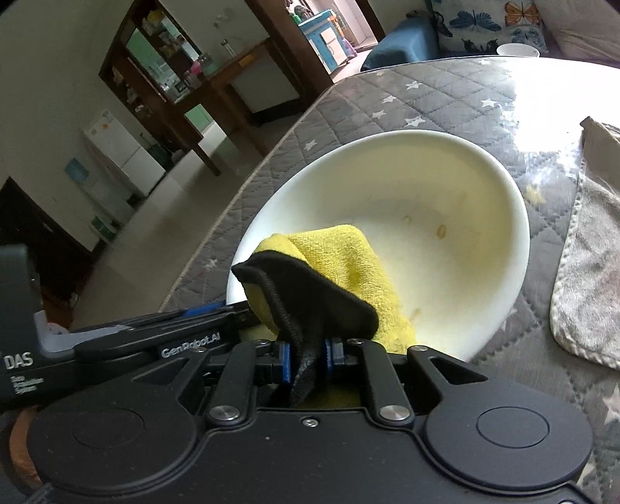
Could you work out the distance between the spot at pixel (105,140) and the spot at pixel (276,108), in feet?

8.2 feet.

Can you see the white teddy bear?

No.

